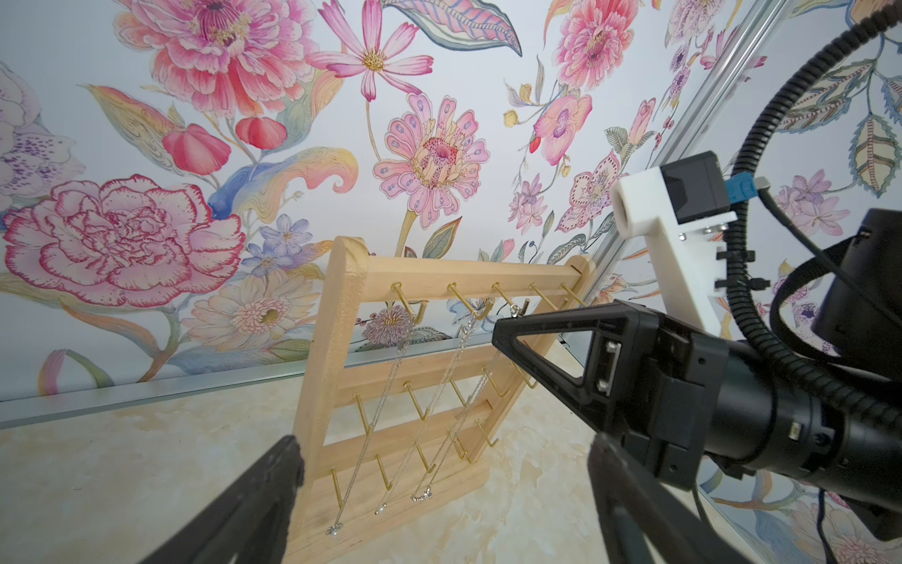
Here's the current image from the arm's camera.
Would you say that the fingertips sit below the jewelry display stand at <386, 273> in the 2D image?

yes

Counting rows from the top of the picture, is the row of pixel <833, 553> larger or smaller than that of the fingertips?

larger

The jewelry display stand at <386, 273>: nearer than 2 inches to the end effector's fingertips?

no

